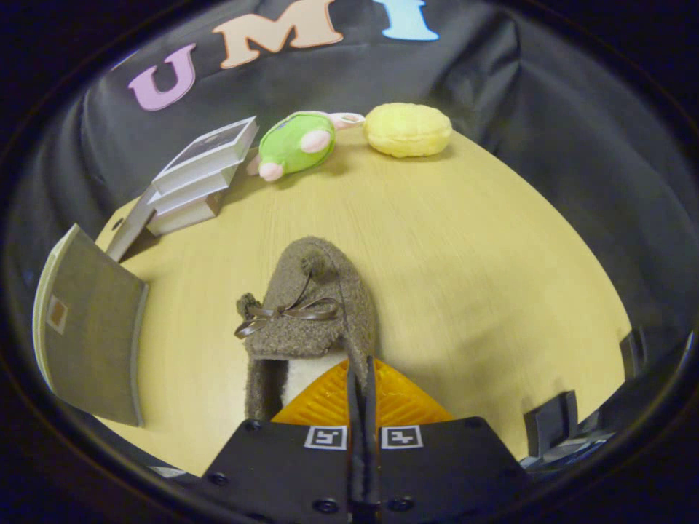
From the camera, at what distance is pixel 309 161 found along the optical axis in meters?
0.36

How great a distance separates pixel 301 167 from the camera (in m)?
0.37

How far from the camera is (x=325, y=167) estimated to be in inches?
15.56

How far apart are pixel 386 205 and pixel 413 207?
0.117 feet

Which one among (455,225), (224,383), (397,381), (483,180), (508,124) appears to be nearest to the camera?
(397,381)

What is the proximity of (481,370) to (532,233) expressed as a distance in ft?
0.72

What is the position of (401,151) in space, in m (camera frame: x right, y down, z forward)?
(0.086, -0.221, 0.365)

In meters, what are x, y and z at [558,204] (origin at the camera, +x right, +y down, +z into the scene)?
(0.640, -0.215, 0.505)

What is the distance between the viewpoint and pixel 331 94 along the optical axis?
1.712 feet

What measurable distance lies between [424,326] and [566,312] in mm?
173

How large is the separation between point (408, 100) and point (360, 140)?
0.32m

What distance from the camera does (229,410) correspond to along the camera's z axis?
0.17 metres

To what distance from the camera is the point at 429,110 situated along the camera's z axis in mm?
329

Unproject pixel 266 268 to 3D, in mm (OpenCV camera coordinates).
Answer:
(-101, 9, 279)

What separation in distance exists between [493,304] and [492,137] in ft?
2.47

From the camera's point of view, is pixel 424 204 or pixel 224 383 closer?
pixel 224 383

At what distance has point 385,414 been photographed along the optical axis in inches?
3.25

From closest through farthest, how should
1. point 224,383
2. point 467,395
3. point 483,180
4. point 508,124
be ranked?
point 467,395 → point 224,383 → point 483,180 → point 508,124

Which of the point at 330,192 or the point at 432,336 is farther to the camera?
the point at 330,192

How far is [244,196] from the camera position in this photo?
1.249 feet

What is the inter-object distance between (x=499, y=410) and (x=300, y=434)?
0.599 ft

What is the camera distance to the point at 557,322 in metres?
0.17

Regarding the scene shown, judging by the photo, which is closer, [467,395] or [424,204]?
[467,395]
